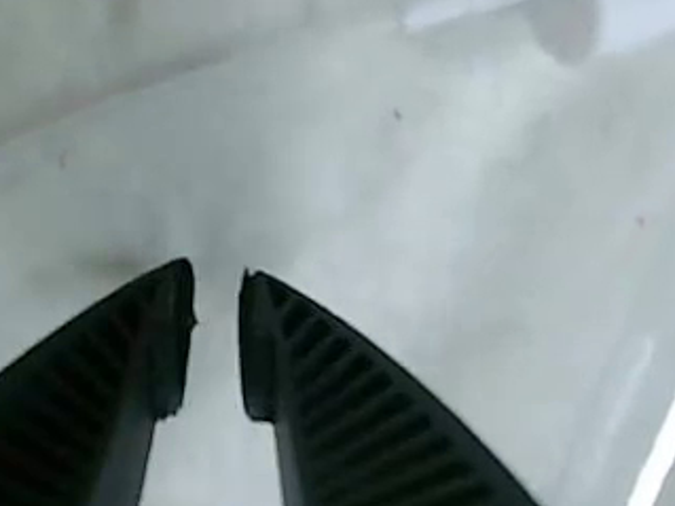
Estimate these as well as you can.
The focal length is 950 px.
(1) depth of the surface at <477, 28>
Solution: Approx. 13 centimeters
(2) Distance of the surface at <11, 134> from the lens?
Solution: Approx. 12 centimeters
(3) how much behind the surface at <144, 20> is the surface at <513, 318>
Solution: Approx. 2 centimeters
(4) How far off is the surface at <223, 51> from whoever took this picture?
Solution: Approx. 12 centimeters
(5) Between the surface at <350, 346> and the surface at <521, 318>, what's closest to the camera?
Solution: The surface at <350, 346>
